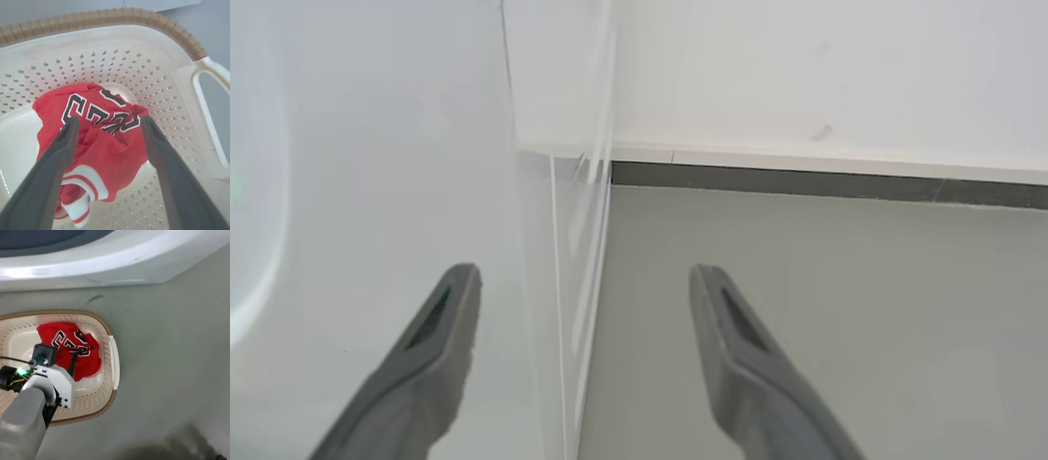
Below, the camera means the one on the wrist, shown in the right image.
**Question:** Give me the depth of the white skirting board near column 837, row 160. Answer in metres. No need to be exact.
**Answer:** 0.81 metres, roughly.

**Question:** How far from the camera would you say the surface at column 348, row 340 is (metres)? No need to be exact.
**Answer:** Roughly 0.22 metres from the viewpoint.

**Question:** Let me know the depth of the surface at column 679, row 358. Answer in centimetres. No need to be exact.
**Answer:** Its depth is about 61 centimetres.

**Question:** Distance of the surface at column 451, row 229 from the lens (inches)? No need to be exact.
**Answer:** The surface at column 451, row 229 sits about 7 inches away.

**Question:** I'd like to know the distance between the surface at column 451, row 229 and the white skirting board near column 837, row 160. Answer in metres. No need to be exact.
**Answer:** Around 0.73 metres, point to point.

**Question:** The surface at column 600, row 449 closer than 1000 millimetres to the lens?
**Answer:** yes

